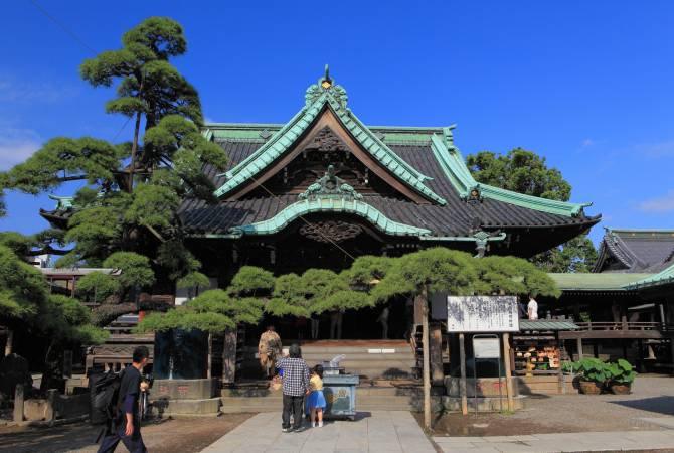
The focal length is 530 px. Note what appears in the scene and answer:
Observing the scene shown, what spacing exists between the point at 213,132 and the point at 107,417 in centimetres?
1903

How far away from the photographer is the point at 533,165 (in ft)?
130

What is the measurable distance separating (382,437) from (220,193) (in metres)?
9.84

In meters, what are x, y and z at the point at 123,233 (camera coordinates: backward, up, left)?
(-12.11, -0.15, 4.93)

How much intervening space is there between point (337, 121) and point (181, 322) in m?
9.03

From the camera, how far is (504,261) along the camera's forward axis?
1167 centimetres

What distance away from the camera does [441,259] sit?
10555 mm

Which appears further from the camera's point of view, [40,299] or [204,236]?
[204,236]

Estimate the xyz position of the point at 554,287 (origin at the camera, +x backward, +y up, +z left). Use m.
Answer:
(-11.69, -1.35, -4.85)

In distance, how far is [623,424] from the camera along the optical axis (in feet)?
35.3

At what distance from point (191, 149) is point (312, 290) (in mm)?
4410

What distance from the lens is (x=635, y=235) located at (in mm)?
40188

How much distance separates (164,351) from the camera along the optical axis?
524 inches

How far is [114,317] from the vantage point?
38.3 feet

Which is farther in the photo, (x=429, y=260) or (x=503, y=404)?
(x=503, y=404)

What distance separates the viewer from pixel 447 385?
526 inches

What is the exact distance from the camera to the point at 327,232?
611 inches

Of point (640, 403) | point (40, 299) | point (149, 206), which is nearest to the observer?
point (40, 299)

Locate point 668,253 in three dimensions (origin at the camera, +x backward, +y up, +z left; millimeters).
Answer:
(-37688, -1913, -23786)

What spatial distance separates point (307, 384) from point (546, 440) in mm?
4367

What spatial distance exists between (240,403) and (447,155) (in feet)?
46.4

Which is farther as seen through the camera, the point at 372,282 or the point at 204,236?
the point at 204,236

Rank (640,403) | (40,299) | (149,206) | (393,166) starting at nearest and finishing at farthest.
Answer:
(40,299) → (149,206) → (640,403) → (393,166)
